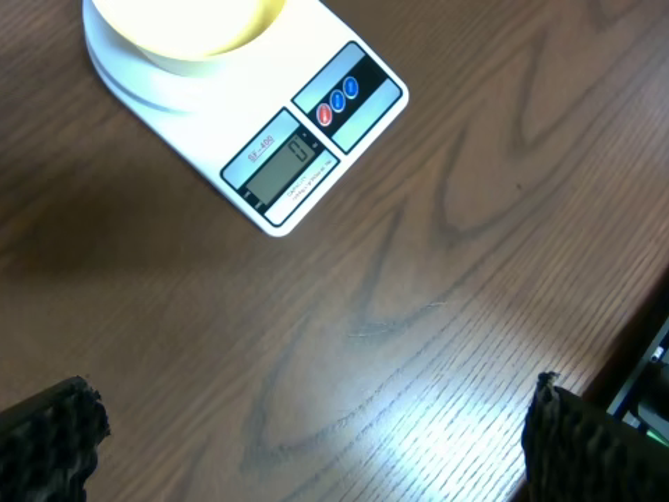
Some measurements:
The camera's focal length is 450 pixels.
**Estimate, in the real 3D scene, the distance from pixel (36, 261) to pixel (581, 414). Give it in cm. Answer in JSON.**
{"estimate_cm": 33}

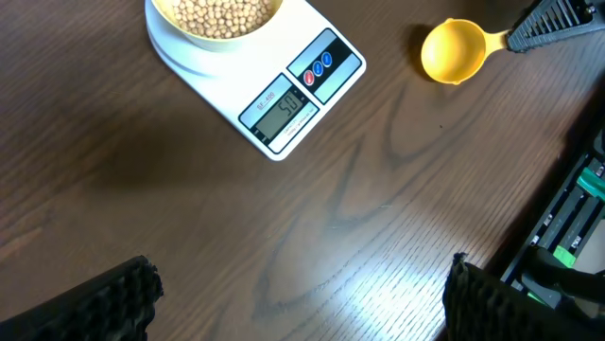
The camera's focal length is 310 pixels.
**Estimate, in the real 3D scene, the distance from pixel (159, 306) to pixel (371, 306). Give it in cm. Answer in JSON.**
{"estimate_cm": 21}

